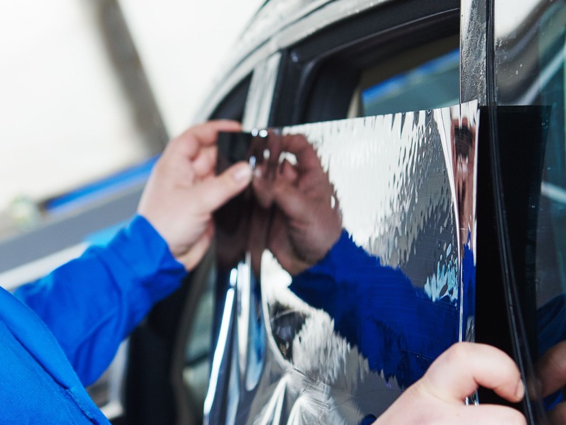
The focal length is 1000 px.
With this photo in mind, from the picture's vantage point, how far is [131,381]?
95.2 inches

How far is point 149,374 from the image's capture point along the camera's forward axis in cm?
242

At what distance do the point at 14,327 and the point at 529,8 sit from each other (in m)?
0.72

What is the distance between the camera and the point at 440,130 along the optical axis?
3.32 feet

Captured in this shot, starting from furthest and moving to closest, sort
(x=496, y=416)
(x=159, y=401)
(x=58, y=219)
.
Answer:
(x=58, y=219), (x=159, y=401), (x=496, y=416)

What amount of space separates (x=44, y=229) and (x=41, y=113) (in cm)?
84

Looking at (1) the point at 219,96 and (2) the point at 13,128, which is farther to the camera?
(2) the point at 13,128

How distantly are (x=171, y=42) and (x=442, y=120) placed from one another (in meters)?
5.79

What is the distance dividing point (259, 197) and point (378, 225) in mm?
450

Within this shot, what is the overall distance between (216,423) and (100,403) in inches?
76.9

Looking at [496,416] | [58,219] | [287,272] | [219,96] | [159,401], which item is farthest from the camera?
[58,219]

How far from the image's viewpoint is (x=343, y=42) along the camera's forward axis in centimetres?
142

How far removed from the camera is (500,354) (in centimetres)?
89

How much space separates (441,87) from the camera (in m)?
2.38

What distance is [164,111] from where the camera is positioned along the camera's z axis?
6.64 m

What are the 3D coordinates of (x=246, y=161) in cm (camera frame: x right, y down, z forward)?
(-6, -8, 164)

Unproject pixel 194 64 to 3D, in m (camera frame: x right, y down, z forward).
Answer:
(-0.60, -0.99, 6.66)

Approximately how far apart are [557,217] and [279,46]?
729 millimetres

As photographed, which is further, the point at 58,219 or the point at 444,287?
the point at 58,219

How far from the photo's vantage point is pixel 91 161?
6.50 metres

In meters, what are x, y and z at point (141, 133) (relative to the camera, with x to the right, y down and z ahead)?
(-0.94, -0.53, 6.60)

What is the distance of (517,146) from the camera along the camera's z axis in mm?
985
